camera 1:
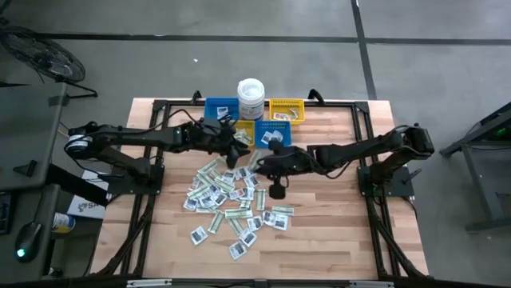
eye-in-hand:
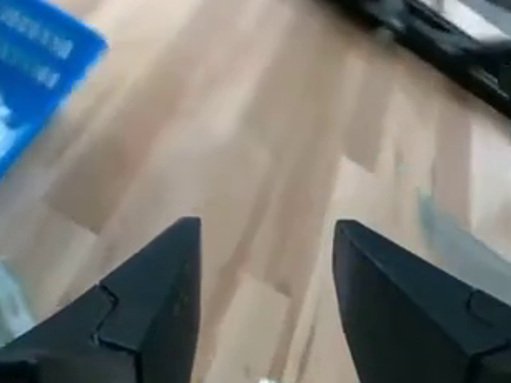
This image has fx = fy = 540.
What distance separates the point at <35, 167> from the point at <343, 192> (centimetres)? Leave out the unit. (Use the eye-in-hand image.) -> 23
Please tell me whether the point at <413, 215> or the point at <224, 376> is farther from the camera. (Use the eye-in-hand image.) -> point at <413, 215>
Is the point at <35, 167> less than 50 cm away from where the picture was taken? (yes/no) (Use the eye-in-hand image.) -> Yes
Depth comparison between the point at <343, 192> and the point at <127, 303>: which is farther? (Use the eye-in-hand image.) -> point at <343, 192>
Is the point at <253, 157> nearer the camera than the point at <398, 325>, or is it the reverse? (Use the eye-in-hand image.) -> point at <398, 325>
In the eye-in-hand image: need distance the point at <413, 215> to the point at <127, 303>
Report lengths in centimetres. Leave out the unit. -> 41
